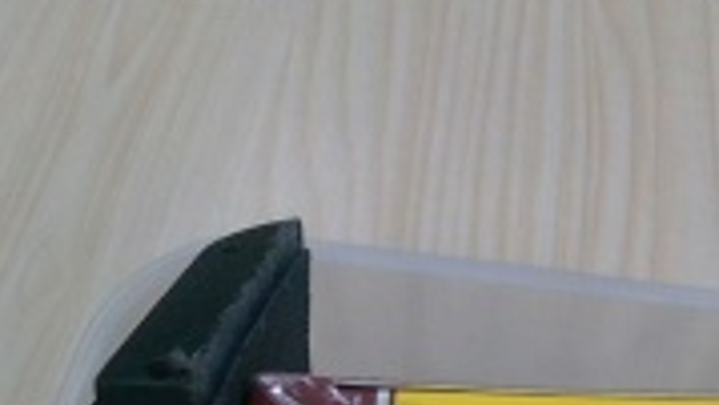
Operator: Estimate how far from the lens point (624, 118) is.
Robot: It's about 284 mm away.
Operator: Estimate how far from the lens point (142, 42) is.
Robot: It's about 312 mm away.
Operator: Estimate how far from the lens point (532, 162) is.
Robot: It's about 275 mm away.
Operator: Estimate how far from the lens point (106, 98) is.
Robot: It's about 299 mm away.
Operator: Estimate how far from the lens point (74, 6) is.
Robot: It's about 323 mm away.
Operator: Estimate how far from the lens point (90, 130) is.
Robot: It's about 291 mm away.
